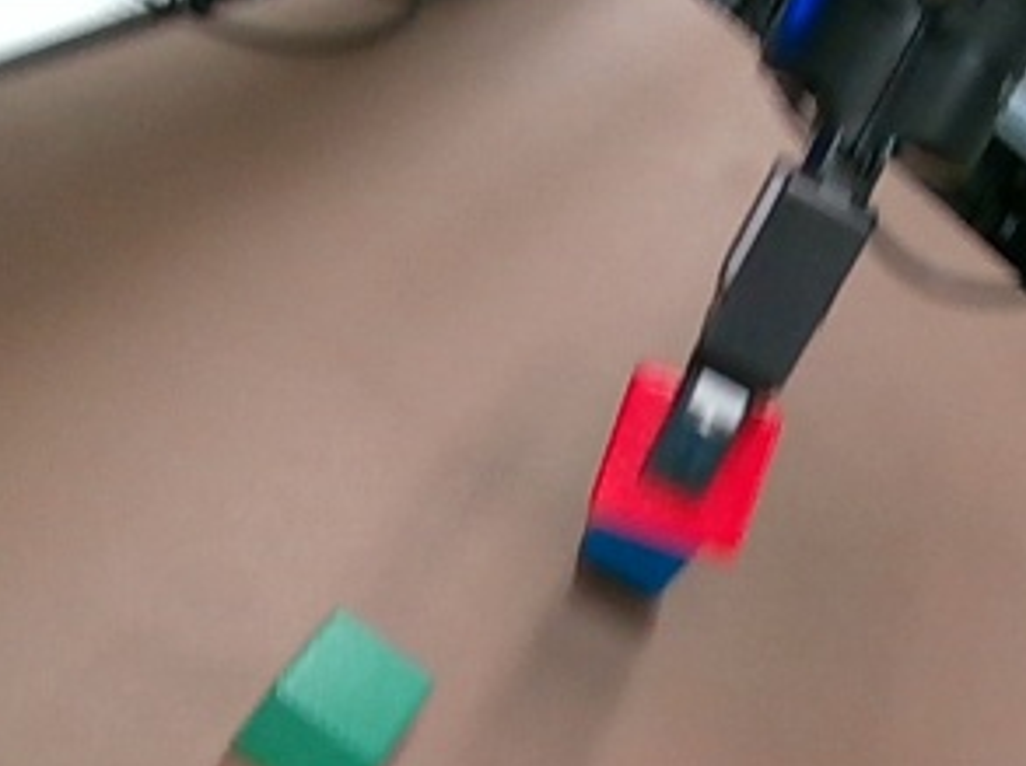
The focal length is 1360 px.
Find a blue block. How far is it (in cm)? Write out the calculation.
Pixel: (625, 561)
Endpoints: (581, 547), (674, 578)
Apparent size = √((674 − 581)² + (578 − 547)²) = 98 px
Actual size ≈ 5.1 cm
Distance from the camera = focal length × actual size ÷ apparent size = 1360 × 5.1 ÷ 98 = 70.8 cm
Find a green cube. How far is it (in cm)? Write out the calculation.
Pixel: (344, 701)
Endpoints: (285, 676), (389, 753)
Apparent size = √((389 − 285)² + (753 − 676)²) = 129 px
Actual size ≈ 4.9 cm
Distance from the camera = focal length × actual size ÷ apparent size = 1360 × 4.9 ÷ 129 = 51.7 cm
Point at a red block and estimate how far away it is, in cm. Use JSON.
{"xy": [702, 526], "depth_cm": 53.0}
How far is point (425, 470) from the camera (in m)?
0.684
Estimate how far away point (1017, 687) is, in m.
0.872
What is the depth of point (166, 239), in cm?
68.2
